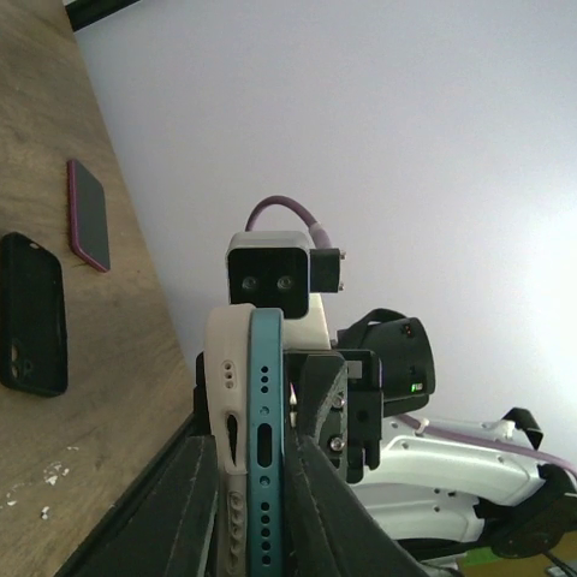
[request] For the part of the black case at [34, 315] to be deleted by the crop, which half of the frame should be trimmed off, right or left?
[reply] left
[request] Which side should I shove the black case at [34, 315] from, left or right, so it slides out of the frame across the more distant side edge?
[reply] left
